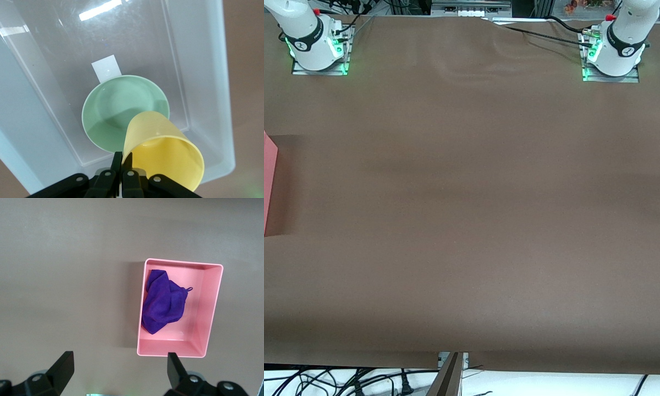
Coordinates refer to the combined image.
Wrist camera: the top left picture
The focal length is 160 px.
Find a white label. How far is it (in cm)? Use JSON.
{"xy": [106, 68], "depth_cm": 23.7}
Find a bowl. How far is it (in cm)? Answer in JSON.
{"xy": [115, 111], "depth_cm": 26.4}
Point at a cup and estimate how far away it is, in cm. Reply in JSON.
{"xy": [165, 152], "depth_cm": 20.8}
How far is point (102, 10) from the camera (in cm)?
20.9
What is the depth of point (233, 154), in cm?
20.0
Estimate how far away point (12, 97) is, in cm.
18.4
